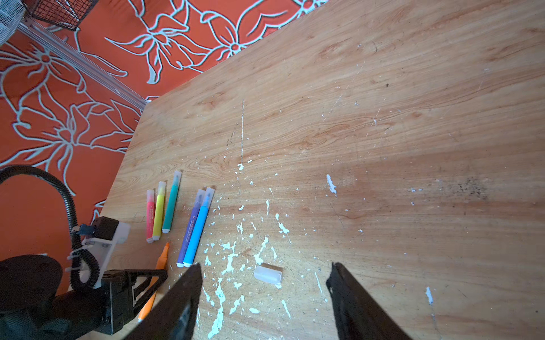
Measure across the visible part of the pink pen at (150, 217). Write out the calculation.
True span: about 13.3 cm
Edges: (150, 243), (151, 189)
Apparent span = sqrt((151 - 150)^2 + (243 - 189)^2) = 54 px
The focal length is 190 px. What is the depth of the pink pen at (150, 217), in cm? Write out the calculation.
Depth = focal length * true span / apparent span = 190 * 13.3 / 54 = 46.8 cm
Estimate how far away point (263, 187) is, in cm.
32.3
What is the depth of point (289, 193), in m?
0.29
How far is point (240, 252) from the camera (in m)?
0.30
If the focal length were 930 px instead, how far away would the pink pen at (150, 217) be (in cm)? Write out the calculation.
Depth = focal length * true span / apparent span = 930 * 13.3 / 54 = 229.1 cm
